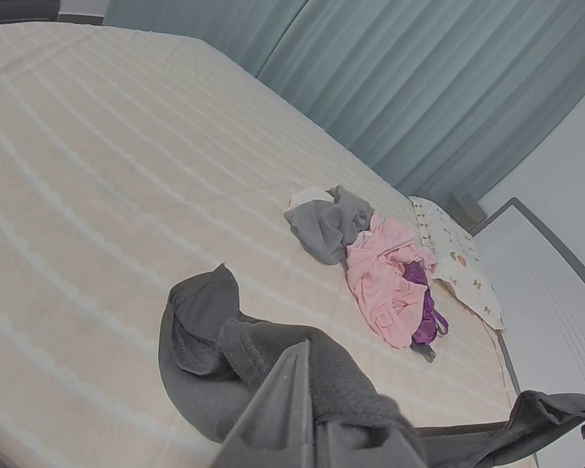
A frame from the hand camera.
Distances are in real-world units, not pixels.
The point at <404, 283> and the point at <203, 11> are 2014 mm apart.
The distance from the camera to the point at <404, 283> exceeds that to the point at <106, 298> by 302 mm.
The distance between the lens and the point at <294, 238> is 525 mm.
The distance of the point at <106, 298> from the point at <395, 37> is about 1694 mm.
